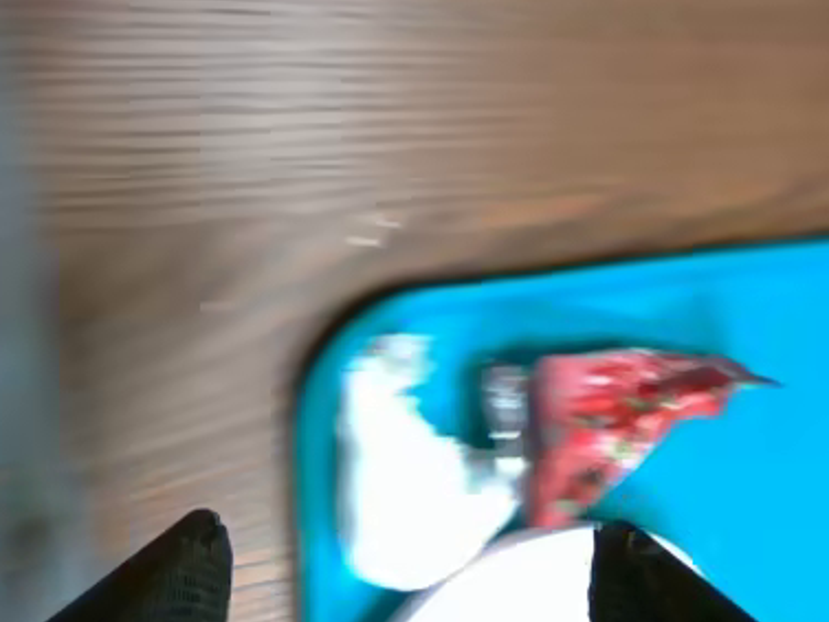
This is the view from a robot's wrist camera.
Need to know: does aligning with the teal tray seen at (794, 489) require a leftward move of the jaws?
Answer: no
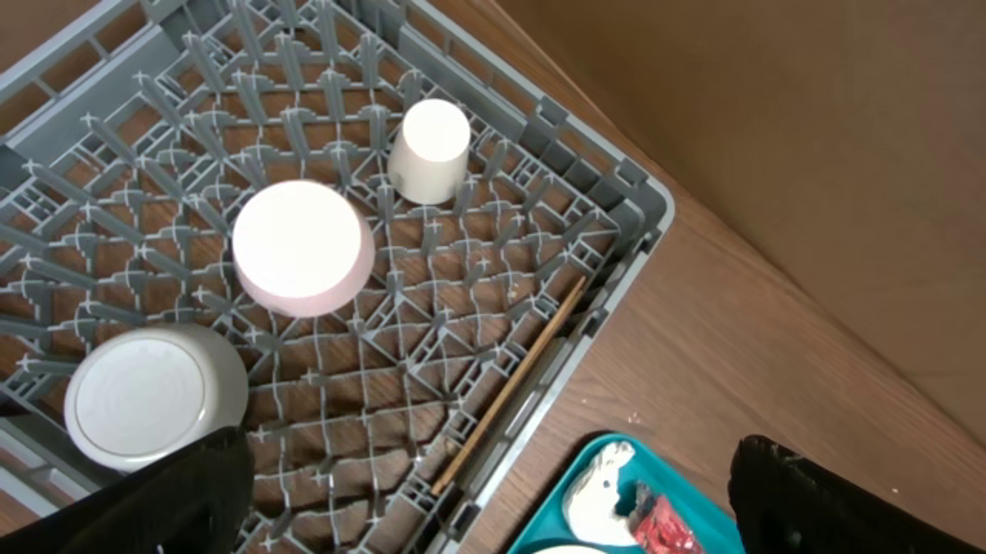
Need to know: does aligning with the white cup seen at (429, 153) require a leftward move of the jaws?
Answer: yes
